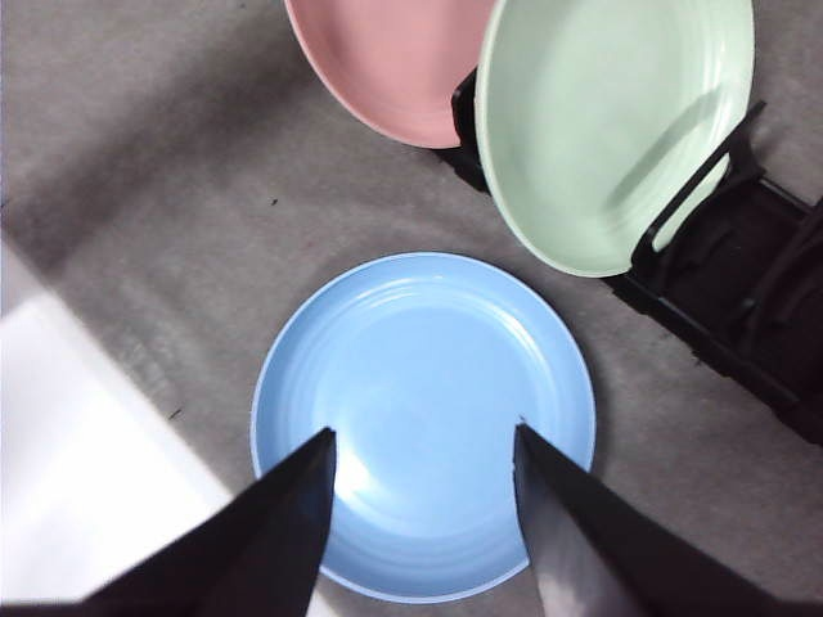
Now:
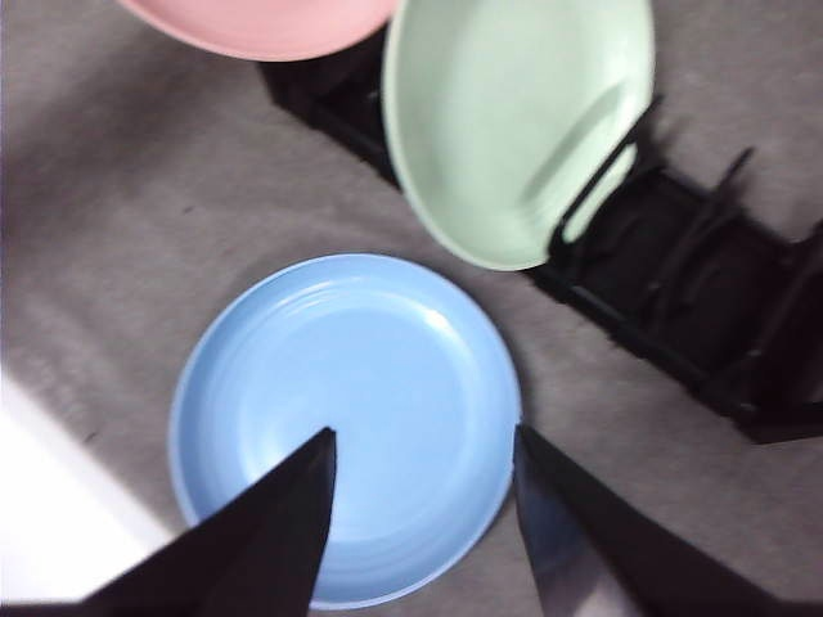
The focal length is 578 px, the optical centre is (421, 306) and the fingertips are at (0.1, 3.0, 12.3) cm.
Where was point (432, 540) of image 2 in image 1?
[497, 545]
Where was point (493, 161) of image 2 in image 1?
[579, 164]
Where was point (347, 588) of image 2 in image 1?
[410, 582]
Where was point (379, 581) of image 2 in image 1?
[442, 580]
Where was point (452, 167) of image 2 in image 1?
[536, 169]
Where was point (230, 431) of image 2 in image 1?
[305, 418]
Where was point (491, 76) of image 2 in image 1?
[583, 77]
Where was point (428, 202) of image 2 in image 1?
[510, 203]
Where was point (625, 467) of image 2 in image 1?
[704, 488]
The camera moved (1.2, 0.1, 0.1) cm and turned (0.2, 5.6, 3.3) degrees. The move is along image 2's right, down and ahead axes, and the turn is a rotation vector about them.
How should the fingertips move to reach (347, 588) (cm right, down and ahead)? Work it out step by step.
Match in image 1: (410, 582)
Lens distortion: small
Without the rotation = (410, 582) rotated by (-0.2, -5.6, -3.3) degrees = (369, 588)
Parallax in x = 369 − 347 = 22 px
Pixels from centre = 369 − 421 = -52 px
Depth = (focal length × move right − pixels from centre × move ahead) ÷ parallax = (578 × 1.2 − (-52) × 0.1) ÷ 22 = (693.6 − (-5.2)) ÷ 22 = 698.8 ÷ 22 = 31.8 cm
Right of the camera = (x − centre x) × depth ÷ focal length = (347 − 421) × 31.8 ÷ 578 = -4.1 cm
Down from the camera = (y − centre y) × depth ÷ focal length = (588 − 306) × 31.8 ÷ 578 = 15.5 cm
Offset = (right, down, depth) − fingertips = (-4.1, 15.5, 31.8) − (0.1, 3.0, 12.3) = (-4.2, 12.5, 19.5) cm
Would the fingertips close on that exact spot? no
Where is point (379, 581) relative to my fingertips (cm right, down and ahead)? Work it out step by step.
Match in image 1: (442, 580)
Lens distortion: small
Without the rotation = (442, 580) rotated by (-0.2, -5.6, -3.3) degrees = (401, 582)
Parallax in x = 401 − 379 = 22 px
Pixels from centre = 401 − 421 = -20 px
Depth = (focal length × move right − pixels from centre × move ahead) ÷ parallax = (578 × 1.2 − (-20) × 0.1) ÷ 22 = (693.6 − (-2)) ÷ 22 = 695.6 ÷ 22 = 31.6 cm
Right of the camera = (x − centre x) × depth ÷ focal length = (379 − 421) × 31.6 ÷ 578 = -2.3 cm
Down from the camera = (y − centre y) × depth ÷ focal length = (581 − 306) × 31.6 ÷ 578 = 15.0 cm
Offset = (right, down, depth) − fingertips = (-2.3, 15.0, 31.6) − (0.1, 3.0, 12.3) = (-2.4, 12.0, 19.3) cm
Would the fingertips close on that exact spot? no
